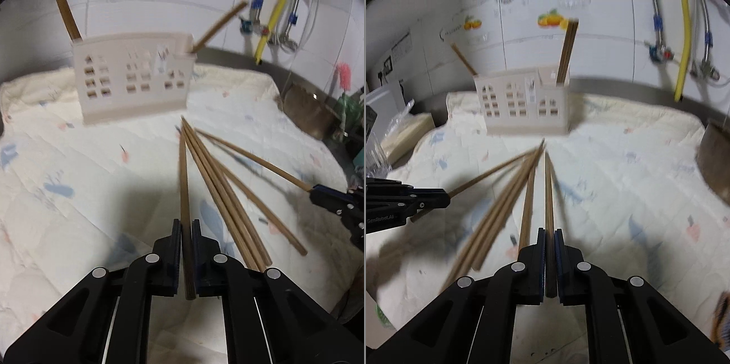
**Which one is less deep in the scene, the beige utensil holder at <132, 87> or the long wooden chopstick at <184, 179>?**
The long wooden chopstick

**How much distance separates the camera from the metal bowl at <308, 112>? A rough figure will do.**
30cm

**Find the depth of the point at <123, 139>. A rough figure will do.**
23cm

**Which has the larger distance to the camera, the point at <234, 113> or the quilted cloth at <59, 174>?**
The point at <234, 113>

